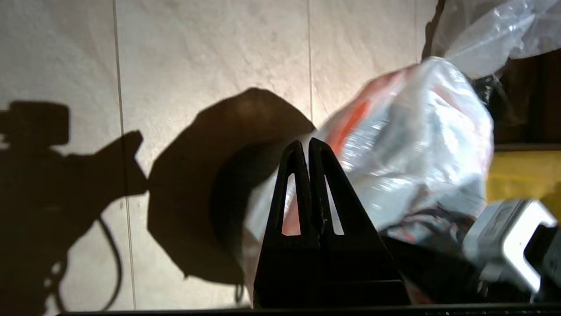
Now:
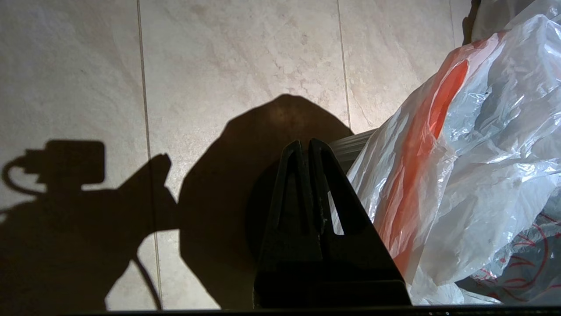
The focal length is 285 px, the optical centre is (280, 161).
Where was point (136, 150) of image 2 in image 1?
[110, 136]
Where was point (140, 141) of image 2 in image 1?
[115, 128]
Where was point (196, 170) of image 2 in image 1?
[166, 155]
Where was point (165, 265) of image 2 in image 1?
[136, 240]
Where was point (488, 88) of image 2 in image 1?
[389, 117]
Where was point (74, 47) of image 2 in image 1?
[51, 36]
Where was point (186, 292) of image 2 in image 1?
[155, 262]
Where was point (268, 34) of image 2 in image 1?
[238, 30]
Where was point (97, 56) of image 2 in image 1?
[73, 46]
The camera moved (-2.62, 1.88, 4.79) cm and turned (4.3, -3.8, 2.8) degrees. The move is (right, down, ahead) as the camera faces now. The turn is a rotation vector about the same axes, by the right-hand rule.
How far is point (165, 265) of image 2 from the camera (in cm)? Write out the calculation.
In image 1: (136, 240)
Lens distortion: small
Corrected for the turn = (136, 240) rotated by (-4.3, 3.8, -2.8) degrees = (160, 267)
Disparity in x = 160 − 165 = -5 px, too small to triangulate
Depth ≈ 34.0 cm
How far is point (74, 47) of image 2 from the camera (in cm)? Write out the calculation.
In image 1: (51, 36)
Lens distortion: small
Corrected for the turn = (51, 36) rotated by (-4.3, 3.8, -2.8) degrees = (81, 76)
Disparity in y = 76 − 47 = 29 px
Pixels from centre = 76 − 161 = -85 px
Depth = (focal length × move down − pixels from centre × move ahead) / disparity = (285 × 1.88 − (-85) × 4.79) / 29 = (535.8 − (-407.15)) / 29 = 942.95 / 29 = 32.5 cm
